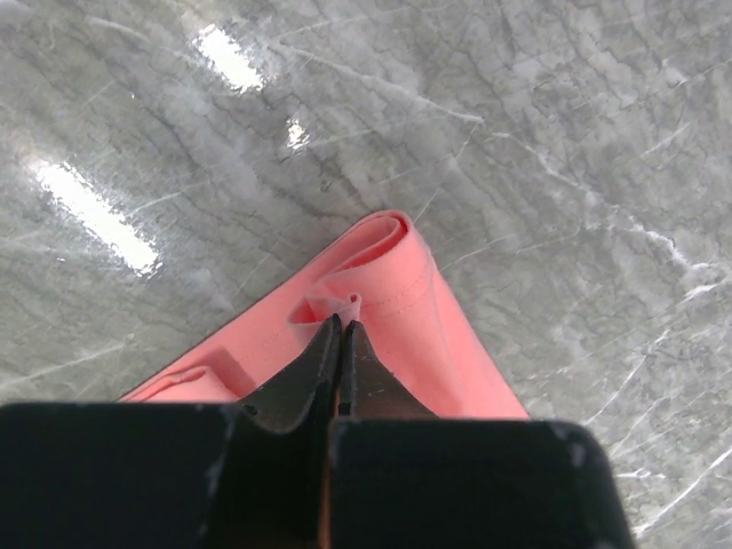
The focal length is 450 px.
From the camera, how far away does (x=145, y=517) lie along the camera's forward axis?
0.029 meters

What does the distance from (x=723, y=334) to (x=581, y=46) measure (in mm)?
201

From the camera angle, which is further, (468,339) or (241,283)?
(468,339)

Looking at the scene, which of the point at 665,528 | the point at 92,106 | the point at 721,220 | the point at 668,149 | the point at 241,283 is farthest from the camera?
the point at 665,528

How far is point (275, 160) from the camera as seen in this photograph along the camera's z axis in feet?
0.585

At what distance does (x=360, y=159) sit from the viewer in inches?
7.33

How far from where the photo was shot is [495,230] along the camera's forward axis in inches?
8.33

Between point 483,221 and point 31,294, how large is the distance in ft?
0.629

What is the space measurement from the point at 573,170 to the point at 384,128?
0.095 m

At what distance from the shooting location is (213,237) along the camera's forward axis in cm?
18.2

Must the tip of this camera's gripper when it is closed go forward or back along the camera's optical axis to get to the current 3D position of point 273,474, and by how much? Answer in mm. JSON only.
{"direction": "back", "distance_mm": 100}

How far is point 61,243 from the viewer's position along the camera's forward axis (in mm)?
170

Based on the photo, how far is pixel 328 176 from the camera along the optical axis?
0.609ft

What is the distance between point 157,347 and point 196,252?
4.6cm

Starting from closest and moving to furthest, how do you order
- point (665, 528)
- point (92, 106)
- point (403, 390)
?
1. point (403, 390)
2. point (92, 106)
3. point (665, 528)

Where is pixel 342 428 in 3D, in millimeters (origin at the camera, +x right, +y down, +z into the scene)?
(-2, 11, 34)

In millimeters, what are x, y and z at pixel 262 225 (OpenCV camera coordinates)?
(-42, -21, 186)

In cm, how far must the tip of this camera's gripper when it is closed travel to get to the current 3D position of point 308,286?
5.2

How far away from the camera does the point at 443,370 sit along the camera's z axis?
0.699ft

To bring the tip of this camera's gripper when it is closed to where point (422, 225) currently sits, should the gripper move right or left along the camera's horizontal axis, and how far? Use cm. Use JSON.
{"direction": "right", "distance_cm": 3.2}

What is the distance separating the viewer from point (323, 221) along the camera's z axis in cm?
19.1

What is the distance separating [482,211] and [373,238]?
54 millimetres

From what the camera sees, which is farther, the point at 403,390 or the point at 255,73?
the point at 255,73

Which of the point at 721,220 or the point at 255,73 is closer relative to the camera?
the point at 255,73

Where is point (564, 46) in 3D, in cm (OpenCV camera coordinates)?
(8.6, -10.0, 19.1)

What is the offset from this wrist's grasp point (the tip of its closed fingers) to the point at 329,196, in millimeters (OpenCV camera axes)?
(-9, -52, 39)

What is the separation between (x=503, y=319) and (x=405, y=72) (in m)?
0.128
